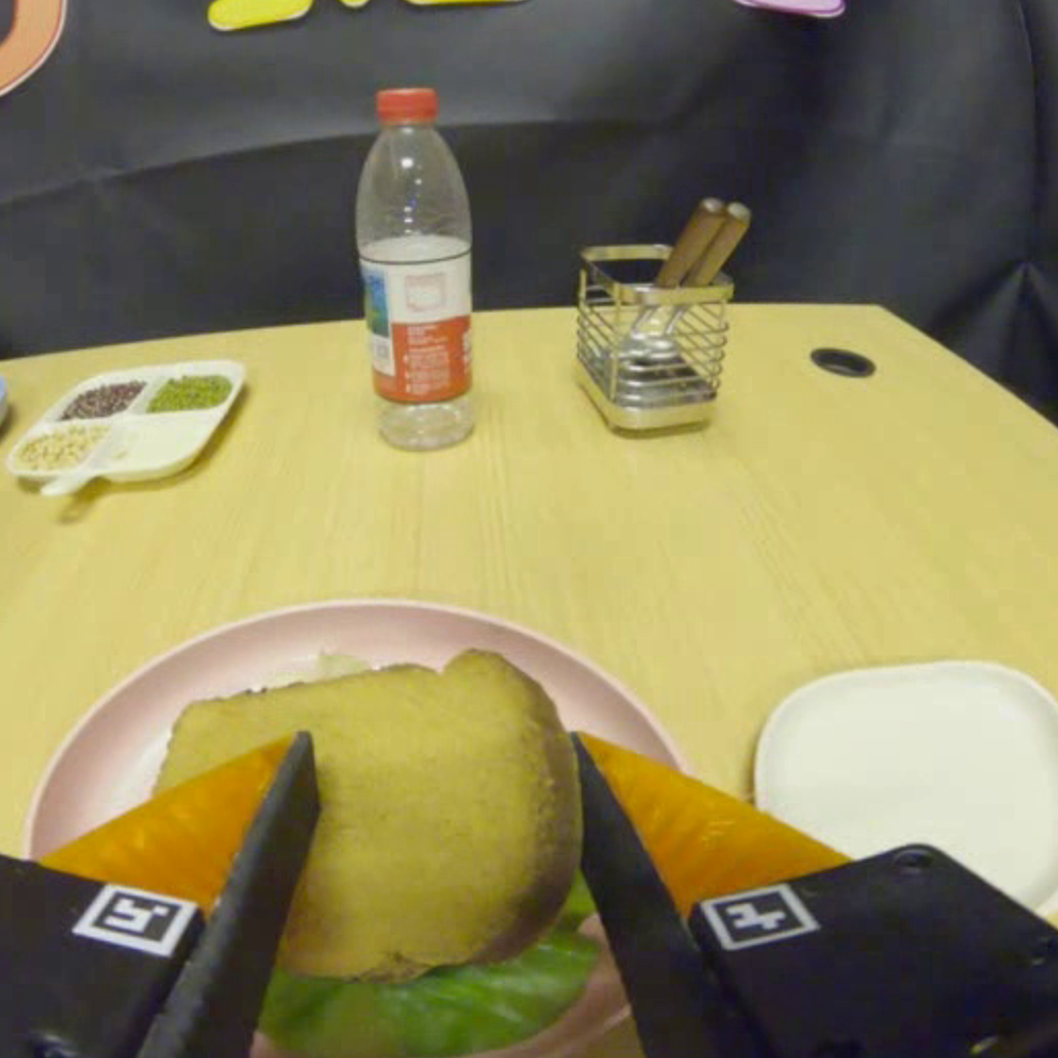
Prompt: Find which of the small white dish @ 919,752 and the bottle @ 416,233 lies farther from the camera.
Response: The bottle

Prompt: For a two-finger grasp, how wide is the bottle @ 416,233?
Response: 6.1 cm

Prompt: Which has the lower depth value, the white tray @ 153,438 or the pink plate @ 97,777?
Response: The pink plate

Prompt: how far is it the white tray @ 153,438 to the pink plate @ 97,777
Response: 29.0 cm

